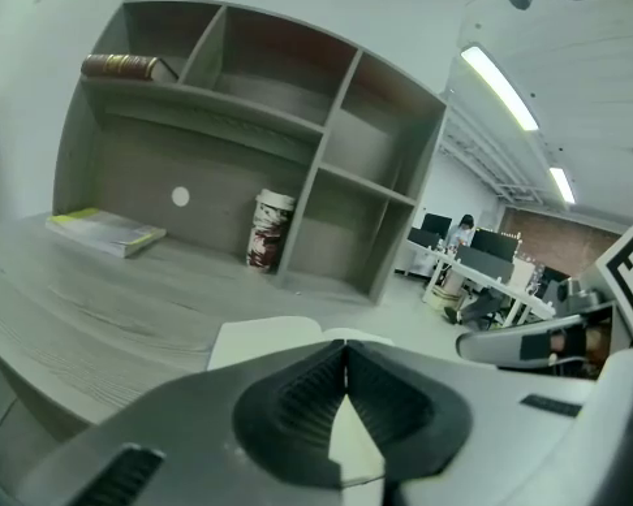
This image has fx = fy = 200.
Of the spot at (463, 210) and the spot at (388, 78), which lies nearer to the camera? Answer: The spot at (388, 78).
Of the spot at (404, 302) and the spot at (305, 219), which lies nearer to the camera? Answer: The spot at (305, 219).
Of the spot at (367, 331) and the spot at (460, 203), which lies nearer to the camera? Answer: The spot at (367, 331).
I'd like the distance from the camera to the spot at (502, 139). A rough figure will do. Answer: Approx. 2.1 m.
